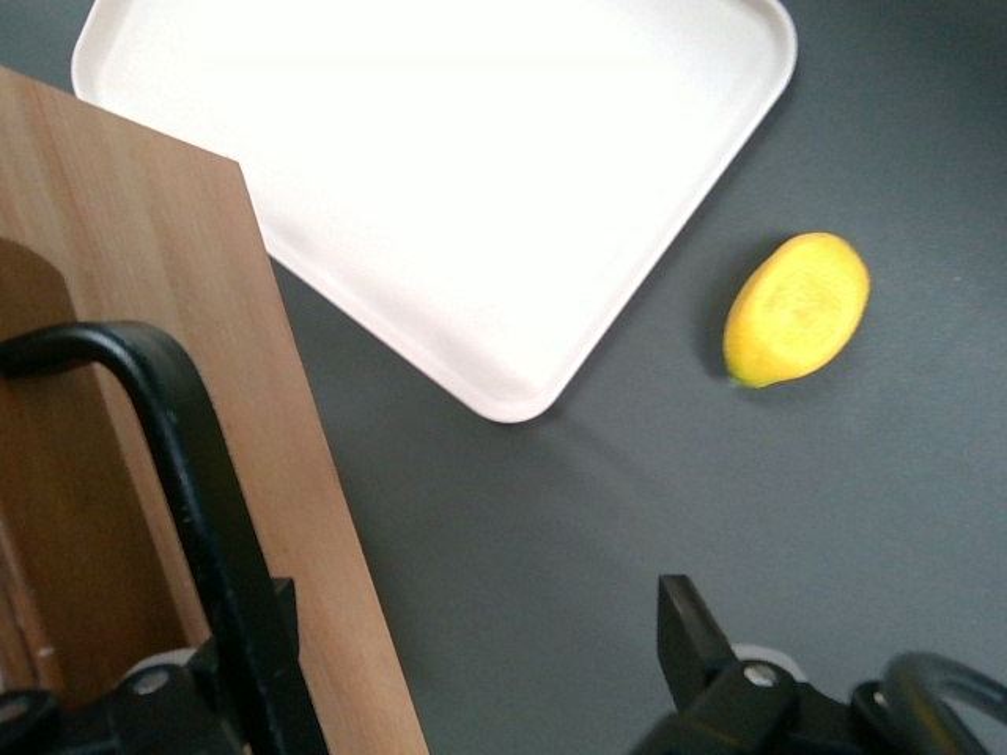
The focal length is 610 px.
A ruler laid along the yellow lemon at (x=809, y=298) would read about 8.3 cm.
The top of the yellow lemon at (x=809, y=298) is 4.4 cm above the work surface.
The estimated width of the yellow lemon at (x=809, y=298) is 5.5 cm.
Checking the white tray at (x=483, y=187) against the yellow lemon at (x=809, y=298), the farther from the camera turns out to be the white tray.
